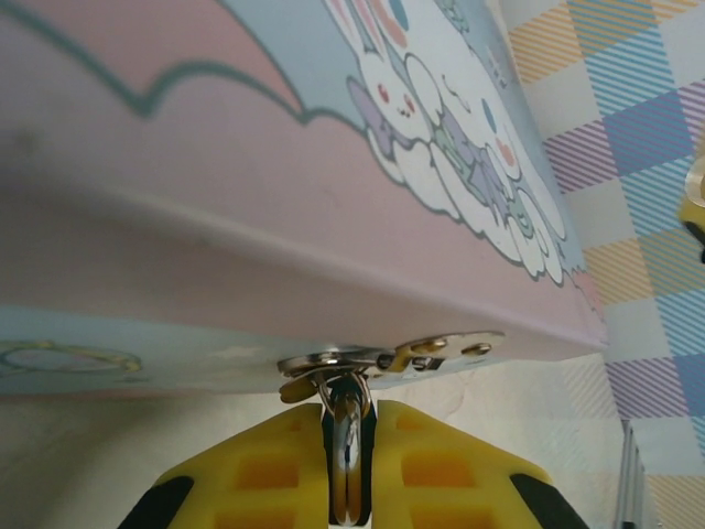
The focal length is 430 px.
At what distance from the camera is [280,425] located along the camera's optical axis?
79 mm

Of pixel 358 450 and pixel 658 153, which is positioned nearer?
pixel 358 450

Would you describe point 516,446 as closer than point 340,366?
No

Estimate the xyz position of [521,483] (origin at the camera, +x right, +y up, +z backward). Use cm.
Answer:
(2.5, -3.0, -6.0)

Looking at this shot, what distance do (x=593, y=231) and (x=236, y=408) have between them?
652 mm

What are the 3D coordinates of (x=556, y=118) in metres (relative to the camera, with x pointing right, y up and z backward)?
(0.313, 0.219, -0.638)

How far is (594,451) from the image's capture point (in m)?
0.435

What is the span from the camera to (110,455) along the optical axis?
9.5 cm

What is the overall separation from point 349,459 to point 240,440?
0.020m

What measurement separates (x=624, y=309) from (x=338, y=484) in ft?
2.276

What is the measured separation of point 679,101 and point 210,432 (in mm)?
696

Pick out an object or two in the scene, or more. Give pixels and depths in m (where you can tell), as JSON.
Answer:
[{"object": "padlock", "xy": [348, 452], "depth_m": 0.065}, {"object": "pale blue cartoon tin", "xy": [275, 166]}, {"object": "silvery hasp", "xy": [441, 349]}]

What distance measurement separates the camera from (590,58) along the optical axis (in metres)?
0.604

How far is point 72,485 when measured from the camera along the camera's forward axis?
0.288 ft

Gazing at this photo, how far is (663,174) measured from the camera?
0.577 meters

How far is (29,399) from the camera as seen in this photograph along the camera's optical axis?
85mm

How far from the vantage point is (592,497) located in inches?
15.40

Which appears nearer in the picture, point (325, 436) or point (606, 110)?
point (325, 436)
